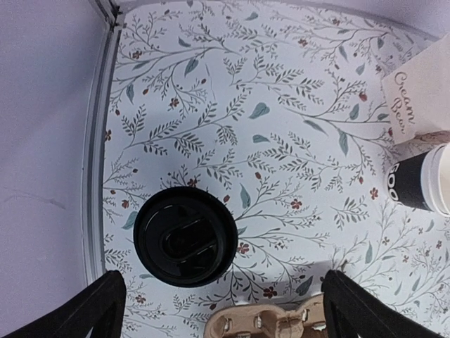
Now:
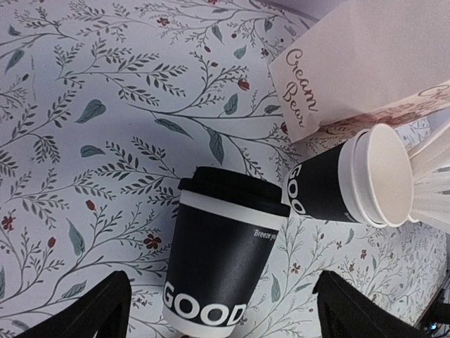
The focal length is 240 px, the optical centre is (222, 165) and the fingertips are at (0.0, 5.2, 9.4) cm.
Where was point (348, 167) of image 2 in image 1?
[427, 172]
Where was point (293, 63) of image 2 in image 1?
[399, 83]
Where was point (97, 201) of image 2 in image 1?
[263, 173]
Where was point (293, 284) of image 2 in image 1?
[382, 253]
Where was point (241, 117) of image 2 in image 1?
[361, 122]
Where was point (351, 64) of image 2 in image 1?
[439, 94]
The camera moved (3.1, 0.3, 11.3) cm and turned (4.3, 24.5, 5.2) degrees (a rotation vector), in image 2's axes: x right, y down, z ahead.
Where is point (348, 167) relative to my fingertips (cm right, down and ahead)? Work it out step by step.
In image 1: (427, 172)
Lens distortion: too large to triangulate
Depth ~ 17.0 cm
Right of the camera ~ 9.8 cm
Down from the camera ~ 0.1 cm
From the fingertips = (right, down, depth) - fingertips = (9.8, 0.1, 17.0) - (0.0, 5.2, 9.4) = (9.8, -5.1, 7.6) cm
If I closed now, would that point be between the fingertips? no
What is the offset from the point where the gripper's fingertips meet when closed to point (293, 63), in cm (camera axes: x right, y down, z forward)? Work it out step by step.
In image 1: (399, 83)
Lens distortion: too large to triangulate
Depth ~ 25.5 cm
Right of the camera ~ 8.2 cm
Down from the camera ~ -11.9 cm
From the fingertips = (right, down, depth) - fingertips = (8.2, -11.9, 25.5) - (0.0, 5.2, 9.4) = (8.2, -17.1, 16.1) cm
If I closed now, would that point be between the fingertips? no
